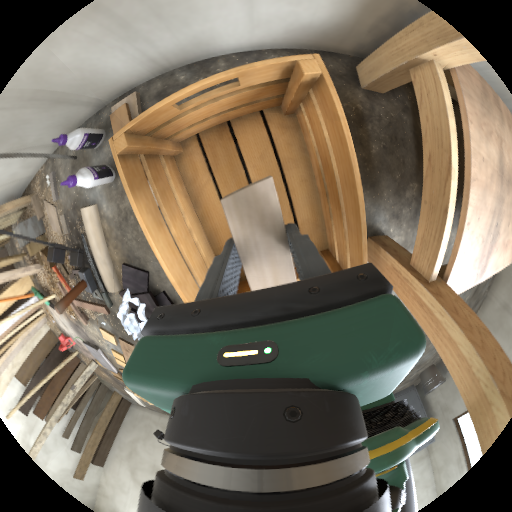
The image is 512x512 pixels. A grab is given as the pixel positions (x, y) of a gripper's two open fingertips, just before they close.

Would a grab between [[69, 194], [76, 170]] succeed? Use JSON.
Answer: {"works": true}

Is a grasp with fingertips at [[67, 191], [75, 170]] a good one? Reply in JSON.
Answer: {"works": true}

